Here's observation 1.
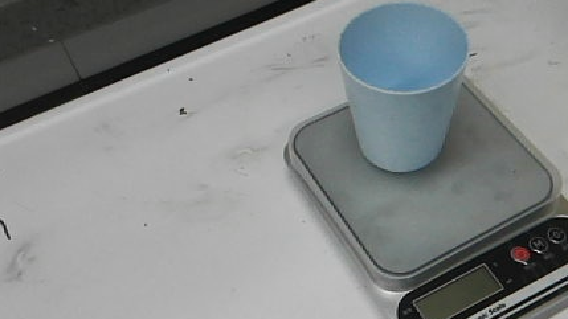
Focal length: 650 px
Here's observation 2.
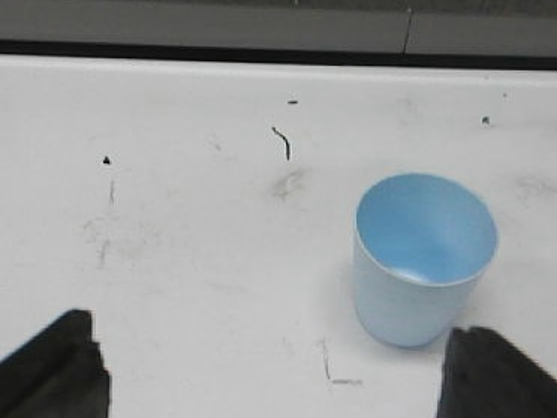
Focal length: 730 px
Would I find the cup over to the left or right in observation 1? Right.
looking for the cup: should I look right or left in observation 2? Right.
